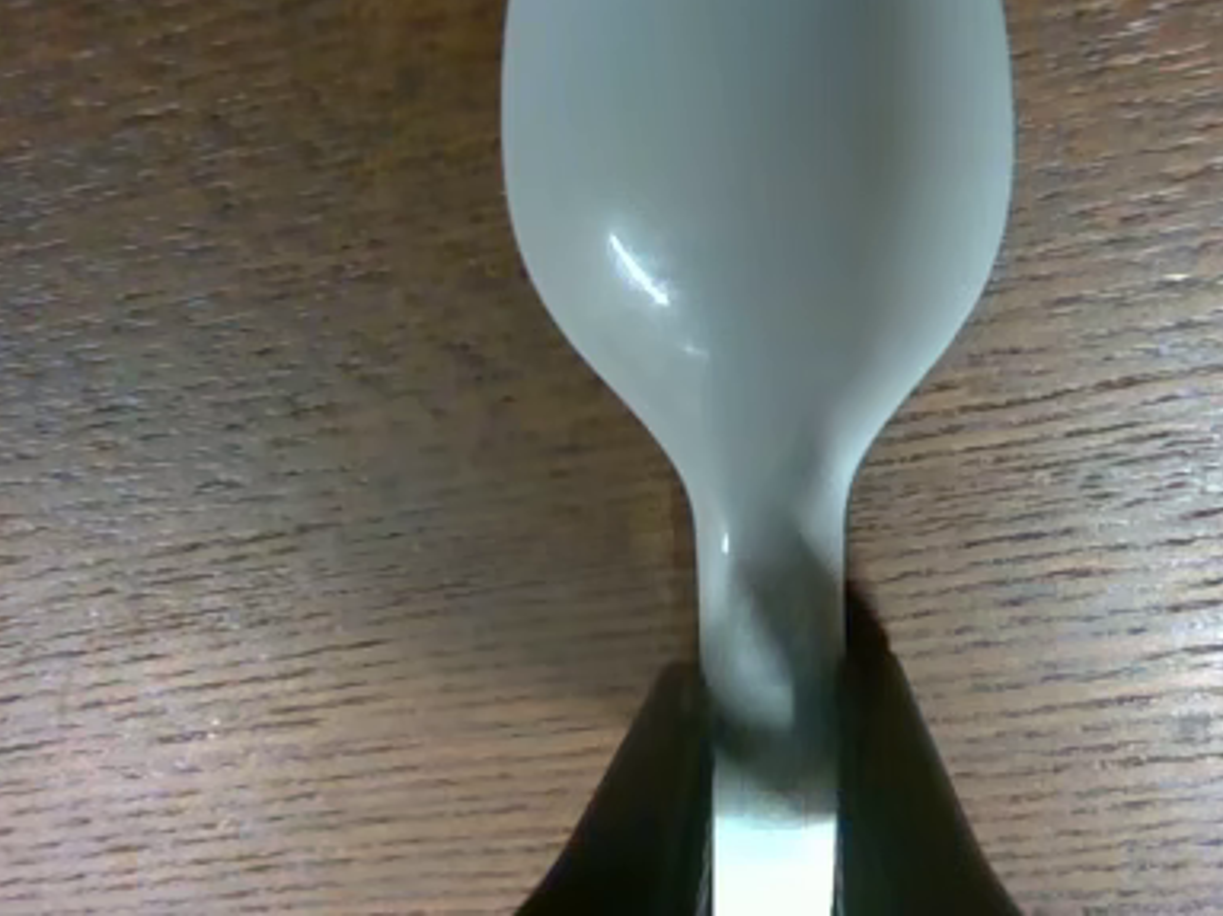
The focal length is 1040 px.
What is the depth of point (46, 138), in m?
0.079
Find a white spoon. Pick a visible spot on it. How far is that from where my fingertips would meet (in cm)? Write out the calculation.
Where the fingertips would meet: at (739, 718), depth ≈ 9.5 cm
White spoon: at (761, 75), depth ≈ 6.9 cm
Forward = object depth - fingertip depth = 6.9 - 9.5 = -2.6 cm
Right of the fingertips ≈ 0.2 cm
Down from the fingertips ≈ -5.2 cm
Total distance = √(forward² + right² + down²) = √((-2.6)² + 0.2² + (-5.2)²) = 5.8 cm
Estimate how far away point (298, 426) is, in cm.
8.9
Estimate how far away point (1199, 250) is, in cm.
7.7
